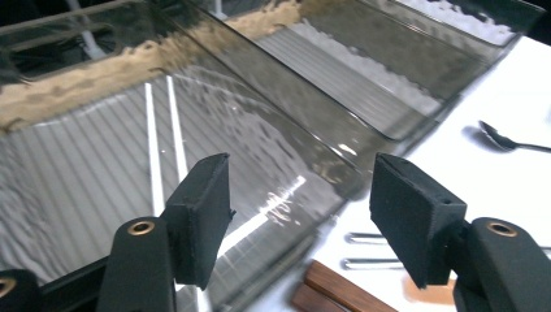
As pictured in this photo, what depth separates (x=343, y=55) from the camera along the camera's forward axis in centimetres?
35.4

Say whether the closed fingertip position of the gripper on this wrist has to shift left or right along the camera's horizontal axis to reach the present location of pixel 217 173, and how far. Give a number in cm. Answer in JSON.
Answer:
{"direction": "left", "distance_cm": 2.8}

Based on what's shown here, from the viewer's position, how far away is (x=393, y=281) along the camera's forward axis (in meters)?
0.193

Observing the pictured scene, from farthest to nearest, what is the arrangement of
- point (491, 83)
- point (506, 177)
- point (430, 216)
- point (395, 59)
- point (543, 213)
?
point (491, 83) → point (395, 59) → point (506, 177) → point (543, 213) → point (430, 216)

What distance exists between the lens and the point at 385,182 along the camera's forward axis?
9.0cm

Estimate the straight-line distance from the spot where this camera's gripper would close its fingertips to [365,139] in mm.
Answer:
90

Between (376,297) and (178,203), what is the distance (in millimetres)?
168

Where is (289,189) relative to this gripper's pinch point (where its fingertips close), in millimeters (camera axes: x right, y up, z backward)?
(1, -20, -112)

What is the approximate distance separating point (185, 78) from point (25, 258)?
191 millimetres

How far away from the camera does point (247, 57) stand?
0.239 metres

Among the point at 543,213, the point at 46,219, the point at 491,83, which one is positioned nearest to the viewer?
the point at 46,219

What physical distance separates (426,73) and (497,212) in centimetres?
14.6

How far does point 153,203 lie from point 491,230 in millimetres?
203

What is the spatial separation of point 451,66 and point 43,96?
378 mm

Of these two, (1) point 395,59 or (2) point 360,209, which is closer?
(2) point 360,209

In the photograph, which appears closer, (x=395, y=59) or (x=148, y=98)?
(x=148, y=98)

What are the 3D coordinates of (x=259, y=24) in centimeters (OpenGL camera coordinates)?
(-2.0, 17.3, -36.9)

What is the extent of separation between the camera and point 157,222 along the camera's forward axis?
0.068 meters

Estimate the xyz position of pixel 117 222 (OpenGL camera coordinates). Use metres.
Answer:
(-0.111, -0.048, -0.198)

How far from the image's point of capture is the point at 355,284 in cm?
17.9

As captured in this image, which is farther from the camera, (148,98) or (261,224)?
(148,98)

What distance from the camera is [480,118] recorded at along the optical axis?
312 mm

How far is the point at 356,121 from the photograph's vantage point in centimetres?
18.3

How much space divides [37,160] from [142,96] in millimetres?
103

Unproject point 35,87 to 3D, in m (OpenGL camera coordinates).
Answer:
(-0.208, 0.059, -0.243)

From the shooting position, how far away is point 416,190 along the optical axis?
0.246 feet

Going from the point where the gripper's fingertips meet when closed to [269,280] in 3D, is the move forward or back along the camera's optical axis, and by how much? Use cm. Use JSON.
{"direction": "forward", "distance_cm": 4.0}
